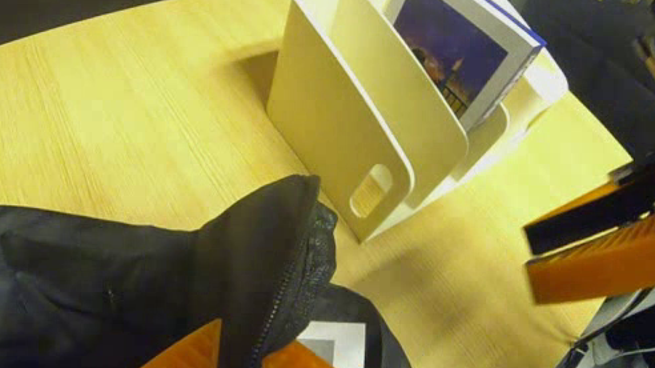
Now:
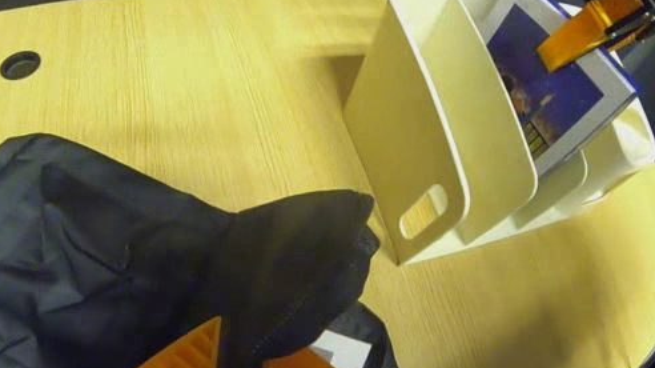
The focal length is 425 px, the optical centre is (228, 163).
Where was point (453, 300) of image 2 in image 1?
[417, 260]
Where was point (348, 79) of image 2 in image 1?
[264, 79]
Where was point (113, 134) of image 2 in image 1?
[53, 186]
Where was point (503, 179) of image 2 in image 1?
[436, 142]
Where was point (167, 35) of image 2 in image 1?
[74, 71]
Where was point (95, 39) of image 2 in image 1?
[5, 92]
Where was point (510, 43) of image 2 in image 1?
[415, 18]
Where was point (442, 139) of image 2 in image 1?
[370, 117]
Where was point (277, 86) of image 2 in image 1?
[197, 101]
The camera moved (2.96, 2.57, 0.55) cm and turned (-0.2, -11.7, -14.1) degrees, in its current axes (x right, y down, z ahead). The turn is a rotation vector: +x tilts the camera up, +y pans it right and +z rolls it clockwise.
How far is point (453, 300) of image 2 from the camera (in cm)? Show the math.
Match in image 1: (417, 260)
Lens distortion: too large to triangulate
Depth by eye ≈ 38.0 cm
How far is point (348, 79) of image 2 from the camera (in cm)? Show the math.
Match in image 1: (264, 79)
Lens distortion: too large to triangulate
Depth by eye ≈ 53.7 cm
